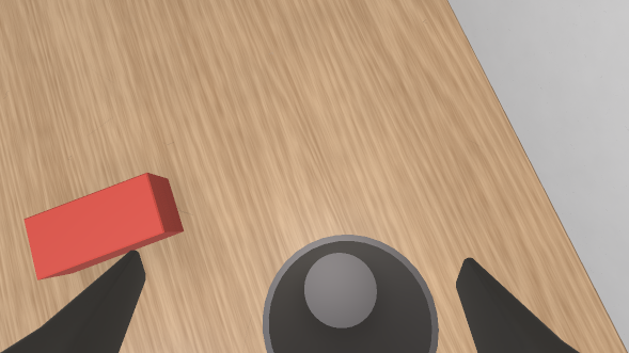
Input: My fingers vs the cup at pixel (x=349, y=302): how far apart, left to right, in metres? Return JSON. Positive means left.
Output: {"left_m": -0.034}
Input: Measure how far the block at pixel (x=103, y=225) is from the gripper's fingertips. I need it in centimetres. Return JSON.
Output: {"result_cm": 18.1}
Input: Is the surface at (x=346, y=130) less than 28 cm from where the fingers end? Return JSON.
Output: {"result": true}
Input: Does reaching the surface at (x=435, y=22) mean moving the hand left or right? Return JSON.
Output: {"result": "right"}
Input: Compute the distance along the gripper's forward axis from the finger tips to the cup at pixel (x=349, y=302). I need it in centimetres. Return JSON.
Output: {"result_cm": 8.1}
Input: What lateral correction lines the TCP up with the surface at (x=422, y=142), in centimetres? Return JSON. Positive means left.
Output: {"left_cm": -9.0}
